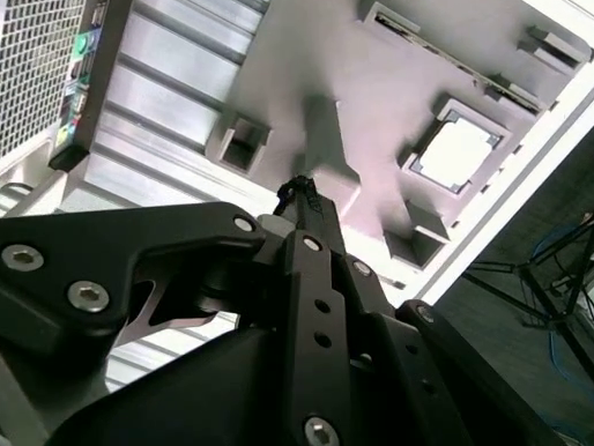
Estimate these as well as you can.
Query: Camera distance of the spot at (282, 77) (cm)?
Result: 34.5
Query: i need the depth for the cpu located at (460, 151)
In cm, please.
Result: 35.6
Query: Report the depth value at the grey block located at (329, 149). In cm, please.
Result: 25.6
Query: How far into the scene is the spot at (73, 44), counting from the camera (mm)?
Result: 283
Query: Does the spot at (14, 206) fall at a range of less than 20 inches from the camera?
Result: yes
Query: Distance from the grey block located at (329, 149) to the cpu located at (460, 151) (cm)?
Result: 14.7
